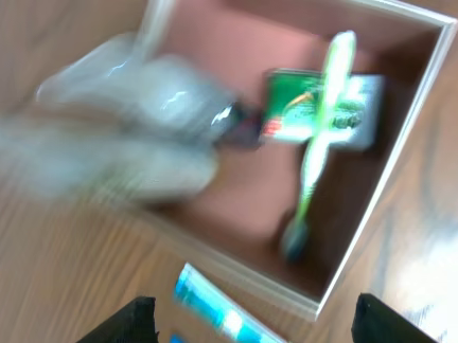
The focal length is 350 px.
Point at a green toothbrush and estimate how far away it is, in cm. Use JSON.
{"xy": [339, 58], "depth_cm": 25.9}
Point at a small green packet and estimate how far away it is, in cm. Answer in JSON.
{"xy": [294, 85], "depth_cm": 28.2}
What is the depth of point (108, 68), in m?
0.182
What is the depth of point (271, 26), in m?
0.316
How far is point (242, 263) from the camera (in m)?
0.244
